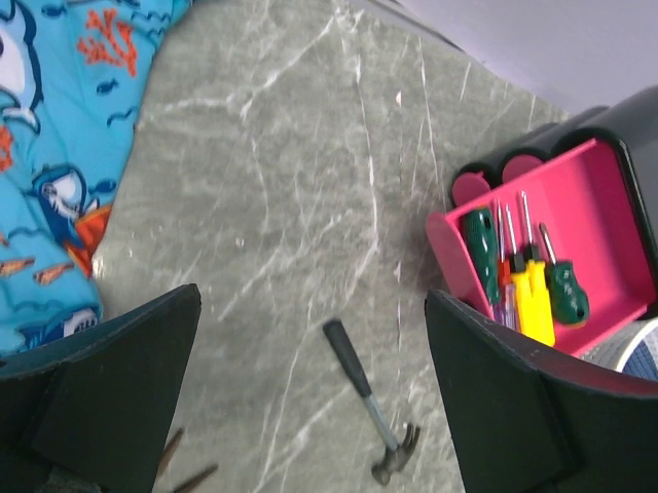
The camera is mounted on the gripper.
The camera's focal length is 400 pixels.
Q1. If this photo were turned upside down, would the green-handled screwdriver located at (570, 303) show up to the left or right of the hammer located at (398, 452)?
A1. Left

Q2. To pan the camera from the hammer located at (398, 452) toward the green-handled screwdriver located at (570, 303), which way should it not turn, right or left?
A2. Left

